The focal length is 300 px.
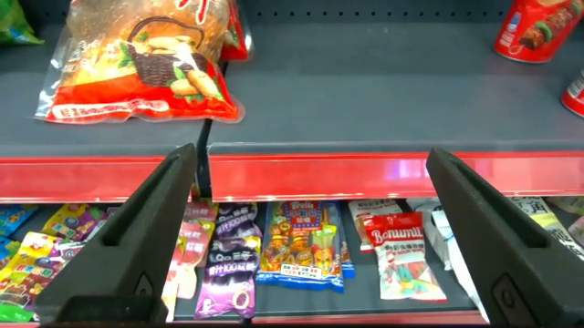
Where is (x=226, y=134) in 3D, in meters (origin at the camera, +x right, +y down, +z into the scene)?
(-0.050, -0.027, 0.233)

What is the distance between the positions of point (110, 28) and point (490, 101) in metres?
0.35

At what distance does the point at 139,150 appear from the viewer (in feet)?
0.74

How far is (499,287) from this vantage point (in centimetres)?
8.1

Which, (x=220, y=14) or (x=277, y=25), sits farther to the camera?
(x=277, y=25)

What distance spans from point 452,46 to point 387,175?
23.5 cm

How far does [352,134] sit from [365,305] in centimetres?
38.5

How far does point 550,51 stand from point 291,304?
50.7 centimetres

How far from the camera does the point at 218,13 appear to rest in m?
0.27

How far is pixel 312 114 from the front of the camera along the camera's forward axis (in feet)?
0.84

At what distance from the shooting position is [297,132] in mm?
237

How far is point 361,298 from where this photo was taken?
516mm

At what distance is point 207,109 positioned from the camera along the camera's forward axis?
24.5cm

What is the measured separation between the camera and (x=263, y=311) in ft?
1.67

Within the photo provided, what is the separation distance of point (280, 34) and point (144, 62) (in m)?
0.19

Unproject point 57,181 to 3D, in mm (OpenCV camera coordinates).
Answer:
(-179, 10, 226)

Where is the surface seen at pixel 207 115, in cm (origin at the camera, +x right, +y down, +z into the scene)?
(-6.9, -4.4, 24.5)

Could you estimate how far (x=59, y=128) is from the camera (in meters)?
0.24

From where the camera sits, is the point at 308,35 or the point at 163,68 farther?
the point at 308,35

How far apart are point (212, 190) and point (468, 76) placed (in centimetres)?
29.2

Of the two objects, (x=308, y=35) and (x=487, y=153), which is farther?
(x=308, y=35)
